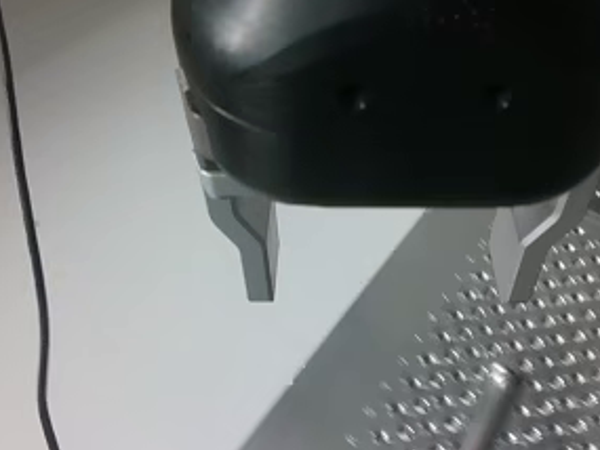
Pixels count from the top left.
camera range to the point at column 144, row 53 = 25 inches
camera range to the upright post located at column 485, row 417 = 9 inches
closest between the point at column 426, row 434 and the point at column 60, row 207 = the point at column 426, row 434
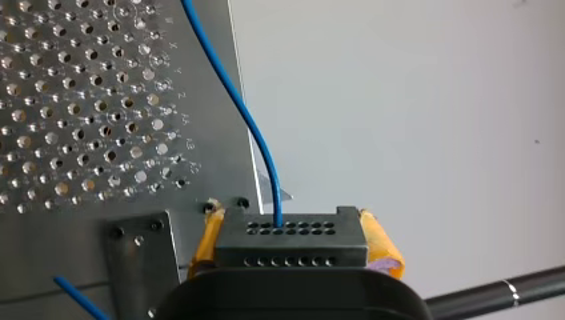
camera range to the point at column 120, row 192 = 13 inches
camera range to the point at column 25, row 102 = 12 inches
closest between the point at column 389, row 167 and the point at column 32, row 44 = the point at column 32, row 44
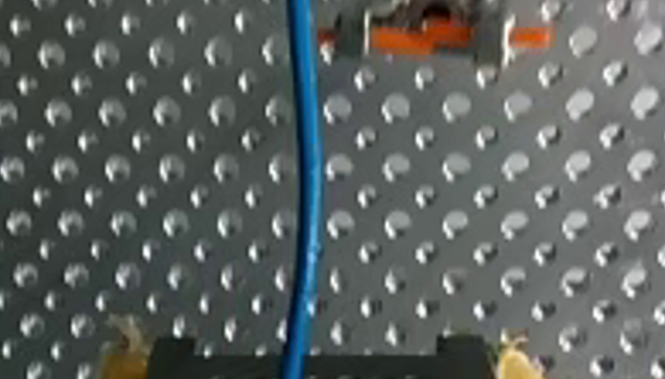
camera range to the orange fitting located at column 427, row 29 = 7 inches
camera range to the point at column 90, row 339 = 15 inches
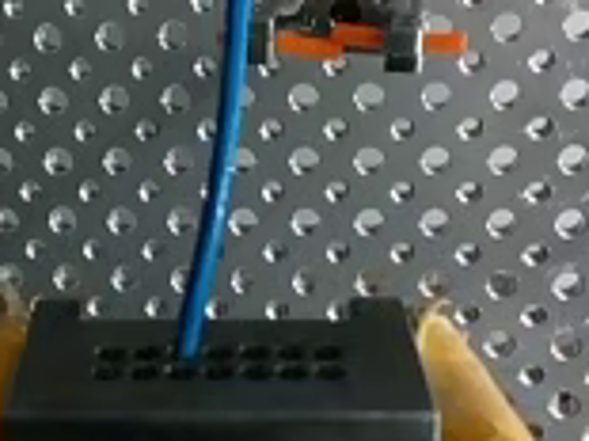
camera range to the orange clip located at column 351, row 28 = 7 inches
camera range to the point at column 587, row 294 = 14 inches
